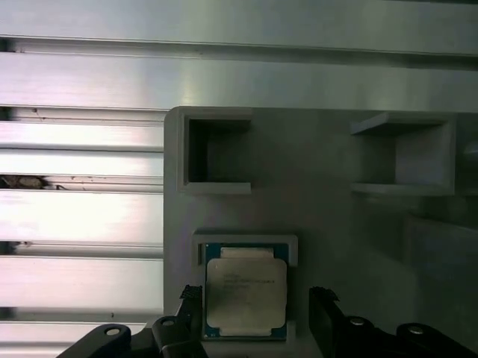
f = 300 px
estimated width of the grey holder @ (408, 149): 4.6 centimeters
